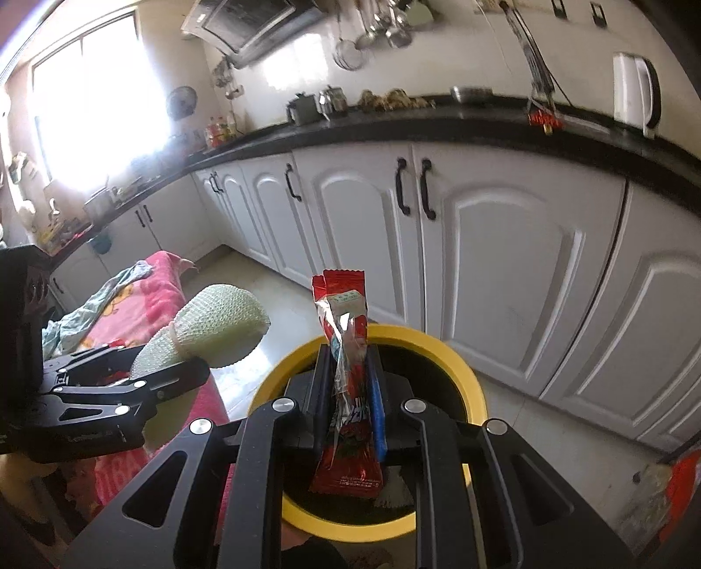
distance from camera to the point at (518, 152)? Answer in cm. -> 31.1 centimeters
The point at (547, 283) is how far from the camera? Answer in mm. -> 396 millimeters
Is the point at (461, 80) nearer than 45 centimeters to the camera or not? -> Nope
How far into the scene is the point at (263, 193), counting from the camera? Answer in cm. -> 94.8 centimeters
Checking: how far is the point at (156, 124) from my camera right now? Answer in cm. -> 145.6 centimeters
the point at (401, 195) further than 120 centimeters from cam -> Nope
